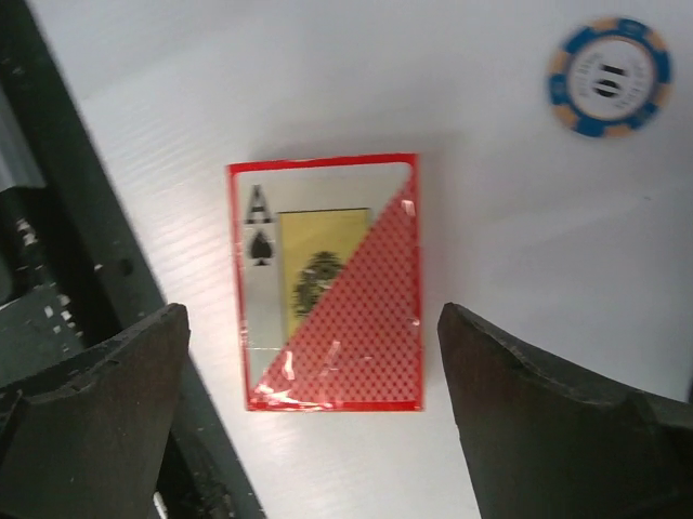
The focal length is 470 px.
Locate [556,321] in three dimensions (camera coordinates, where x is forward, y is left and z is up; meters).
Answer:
(0.180, -0.079, -0.024)

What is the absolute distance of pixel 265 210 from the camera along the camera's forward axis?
160mm

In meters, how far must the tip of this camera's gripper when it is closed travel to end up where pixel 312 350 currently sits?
0.022

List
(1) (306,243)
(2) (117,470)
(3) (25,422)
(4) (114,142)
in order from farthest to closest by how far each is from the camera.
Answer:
(4) (114,142) > (1) (306,243) > (2) (117,470) > (3) (25,422)

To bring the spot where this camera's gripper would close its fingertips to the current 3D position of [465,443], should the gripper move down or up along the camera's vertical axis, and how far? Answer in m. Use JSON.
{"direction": "down", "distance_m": 0.033}

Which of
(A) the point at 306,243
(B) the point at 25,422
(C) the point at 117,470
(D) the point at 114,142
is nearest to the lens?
(B) the point at 25,422

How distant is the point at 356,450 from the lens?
0.192m

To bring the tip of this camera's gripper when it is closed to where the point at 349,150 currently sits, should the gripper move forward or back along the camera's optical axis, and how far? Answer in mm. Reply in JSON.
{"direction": "forward", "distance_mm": 28}

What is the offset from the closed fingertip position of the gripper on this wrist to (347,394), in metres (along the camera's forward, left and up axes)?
(0.017, -0.010, -0.031)

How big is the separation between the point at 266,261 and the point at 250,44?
8.3 centimetres

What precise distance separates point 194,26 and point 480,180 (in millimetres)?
123

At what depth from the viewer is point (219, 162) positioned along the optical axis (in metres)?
0.181

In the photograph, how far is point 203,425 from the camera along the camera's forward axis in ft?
0.652

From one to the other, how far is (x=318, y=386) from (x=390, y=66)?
0.120 metres

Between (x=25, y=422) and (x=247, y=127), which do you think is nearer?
(x=25, y=422)

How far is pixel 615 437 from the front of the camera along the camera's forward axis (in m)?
0.065

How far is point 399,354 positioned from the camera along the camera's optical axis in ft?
0.537

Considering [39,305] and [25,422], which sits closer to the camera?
[25,422]

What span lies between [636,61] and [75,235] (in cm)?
22.9

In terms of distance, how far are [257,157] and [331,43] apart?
50 millimetres

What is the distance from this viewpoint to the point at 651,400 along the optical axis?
8.1 cm

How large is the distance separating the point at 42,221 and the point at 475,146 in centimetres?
17.9

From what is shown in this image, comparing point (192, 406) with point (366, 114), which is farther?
point (192, 406)

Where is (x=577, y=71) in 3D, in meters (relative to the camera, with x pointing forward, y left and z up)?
(0.168, -0.081, 0.066)

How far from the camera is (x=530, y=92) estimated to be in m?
0.171

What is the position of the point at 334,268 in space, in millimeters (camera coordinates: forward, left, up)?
(161, 5, -3)

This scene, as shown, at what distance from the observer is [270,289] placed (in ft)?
0.539
